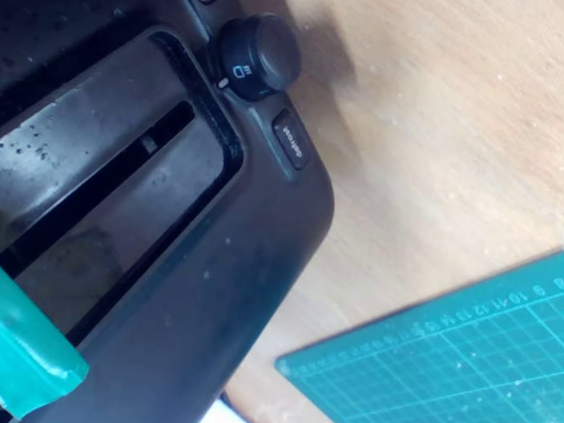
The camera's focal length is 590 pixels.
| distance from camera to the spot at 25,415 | 18 centimetres. |
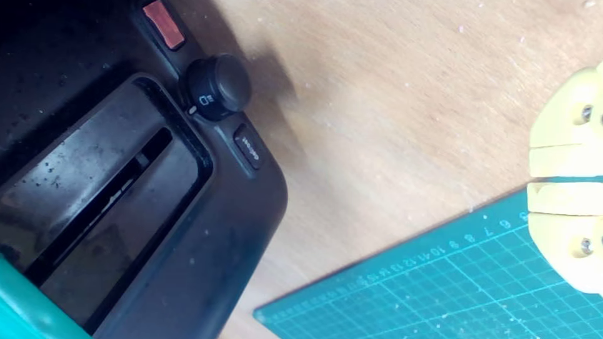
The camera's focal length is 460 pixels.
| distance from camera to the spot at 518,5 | 24 centimetres. |
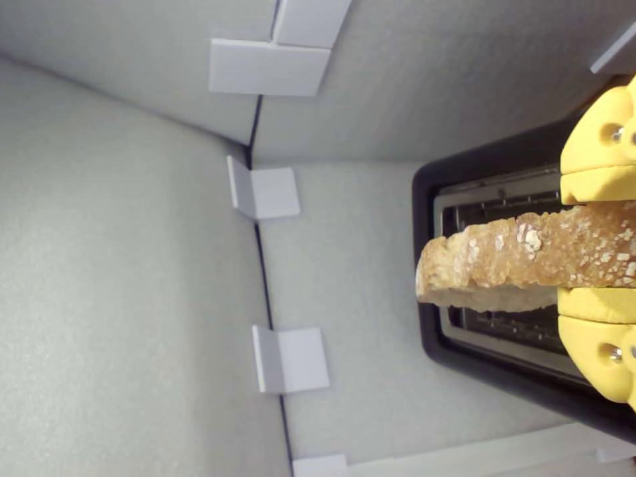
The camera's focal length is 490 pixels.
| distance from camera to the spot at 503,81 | 60 centimetres. |
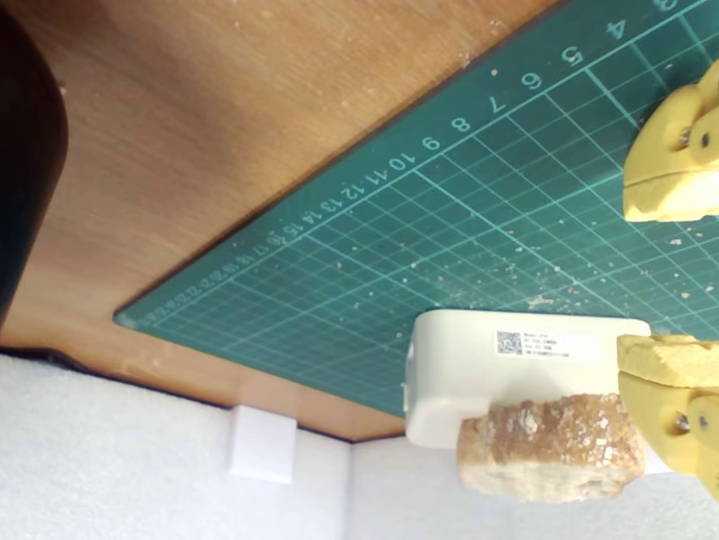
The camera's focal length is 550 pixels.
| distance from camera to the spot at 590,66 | 19 centimetres. |
